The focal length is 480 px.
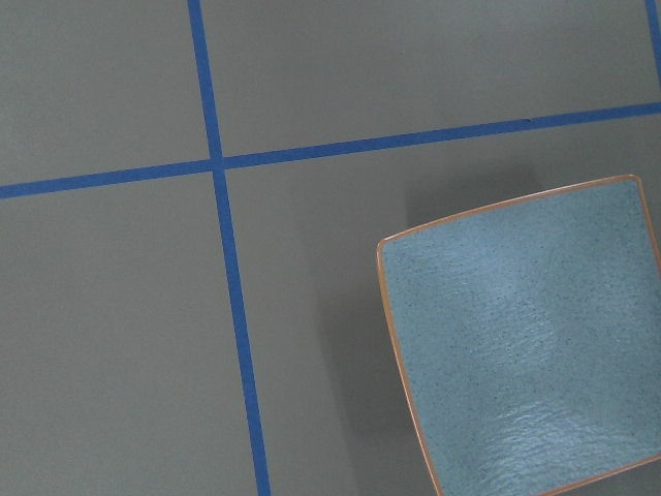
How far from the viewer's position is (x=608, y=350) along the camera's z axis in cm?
36.4

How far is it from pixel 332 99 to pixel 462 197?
0.456 feet

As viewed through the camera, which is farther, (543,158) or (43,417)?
(543,158)

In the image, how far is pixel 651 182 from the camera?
0.427 meters

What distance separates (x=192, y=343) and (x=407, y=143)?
0.244 metres

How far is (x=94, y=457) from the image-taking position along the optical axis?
1.233 feet

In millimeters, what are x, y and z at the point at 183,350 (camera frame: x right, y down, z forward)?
(-118, 81, 386)

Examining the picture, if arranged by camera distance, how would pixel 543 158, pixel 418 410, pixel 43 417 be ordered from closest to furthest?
pixel 418 410 < pixel 43 417 < pixel 543 158

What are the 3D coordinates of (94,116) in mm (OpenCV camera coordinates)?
(-191, -108, 388)

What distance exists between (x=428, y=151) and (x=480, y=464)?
0.249 m

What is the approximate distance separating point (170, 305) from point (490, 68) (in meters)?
0.338

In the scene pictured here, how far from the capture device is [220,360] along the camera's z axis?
38.8cm

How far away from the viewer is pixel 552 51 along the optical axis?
0.425 metres

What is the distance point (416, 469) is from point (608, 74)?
384 millimetres

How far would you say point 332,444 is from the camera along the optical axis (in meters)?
0.393

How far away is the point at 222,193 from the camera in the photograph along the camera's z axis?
15.52 inches

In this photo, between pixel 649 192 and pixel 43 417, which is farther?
pixel 649 192

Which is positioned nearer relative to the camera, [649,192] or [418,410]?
[418,410]

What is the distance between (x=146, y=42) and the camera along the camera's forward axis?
0.394 m

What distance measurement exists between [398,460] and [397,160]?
0.250 metres

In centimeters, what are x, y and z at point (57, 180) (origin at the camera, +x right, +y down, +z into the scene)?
(-21.8, -5.6, 38.3)

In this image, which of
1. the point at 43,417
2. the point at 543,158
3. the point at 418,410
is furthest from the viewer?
the point at 543,158

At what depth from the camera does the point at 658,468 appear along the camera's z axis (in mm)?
414
